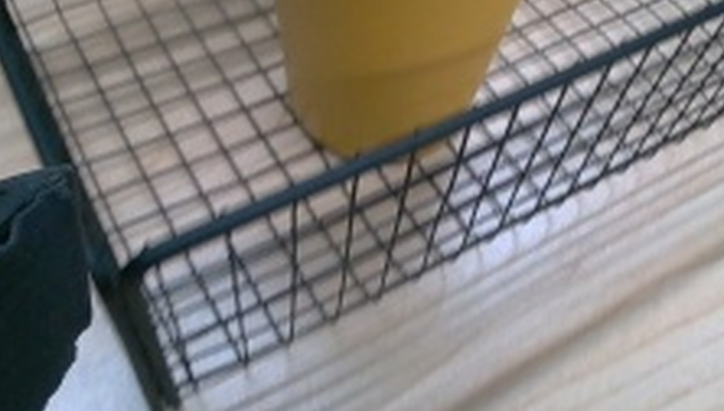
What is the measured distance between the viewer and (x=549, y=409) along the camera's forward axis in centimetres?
18.8

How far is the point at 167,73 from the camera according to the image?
0.766 feet

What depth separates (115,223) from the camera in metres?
0.203

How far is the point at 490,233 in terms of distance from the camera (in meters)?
0.212

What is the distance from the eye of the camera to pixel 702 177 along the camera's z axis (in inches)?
9.12

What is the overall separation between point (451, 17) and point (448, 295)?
0.261 feet

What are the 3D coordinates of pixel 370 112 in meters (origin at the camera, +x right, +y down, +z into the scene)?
(0.002, -0.026, 0.196)

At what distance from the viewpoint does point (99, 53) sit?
23.5cm

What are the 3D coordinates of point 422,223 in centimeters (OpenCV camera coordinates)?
(1.8, 0.5, 21.3)

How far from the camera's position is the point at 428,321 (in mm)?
197

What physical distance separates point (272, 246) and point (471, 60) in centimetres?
7.6

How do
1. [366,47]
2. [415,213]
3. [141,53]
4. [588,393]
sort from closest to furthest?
[366,47]
[588,393]
[415,213]
[141,53]

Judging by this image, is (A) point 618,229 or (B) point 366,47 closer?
(B) point 366,47

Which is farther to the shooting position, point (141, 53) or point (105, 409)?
point (141, 53)

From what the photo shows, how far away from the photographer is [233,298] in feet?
0.641

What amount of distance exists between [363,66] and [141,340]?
8.5 cm

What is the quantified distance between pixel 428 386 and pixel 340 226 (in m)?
0.052

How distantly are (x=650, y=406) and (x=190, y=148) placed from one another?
0.490 ft

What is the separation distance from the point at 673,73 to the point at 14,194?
0.238m

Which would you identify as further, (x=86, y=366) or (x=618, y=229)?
(x=618, y=229)

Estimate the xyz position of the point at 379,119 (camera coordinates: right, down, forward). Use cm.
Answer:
(0.5, -2.4, 19.7)

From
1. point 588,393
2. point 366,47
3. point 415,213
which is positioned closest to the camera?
point 366,47

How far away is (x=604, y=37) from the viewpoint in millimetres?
259
